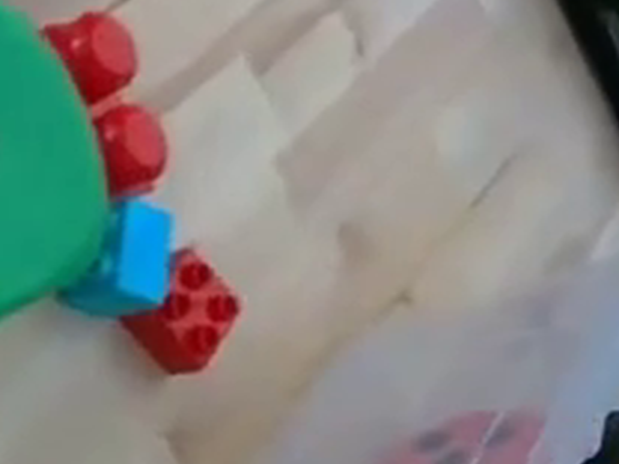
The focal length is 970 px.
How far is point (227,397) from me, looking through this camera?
around 0.36 m

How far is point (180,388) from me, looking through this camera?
around 0.35 m

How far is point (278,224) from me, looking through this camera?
around 0.40 m

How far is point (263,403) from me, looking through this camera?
around 0.38 m

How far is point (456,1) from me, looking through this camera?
around 0.55 m

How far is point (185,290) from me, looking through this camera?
around 0.34 m

